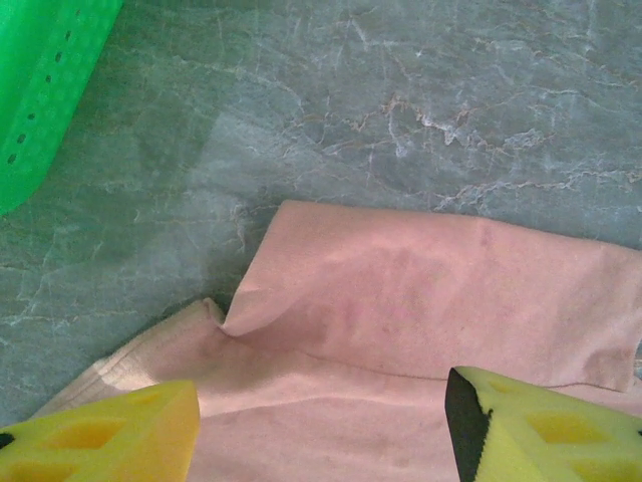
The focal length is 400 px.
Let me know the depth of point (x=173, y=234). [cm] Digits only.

17.9

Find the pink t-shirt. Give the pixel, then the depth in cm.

(x=421, y=301), 19.5 centimetres

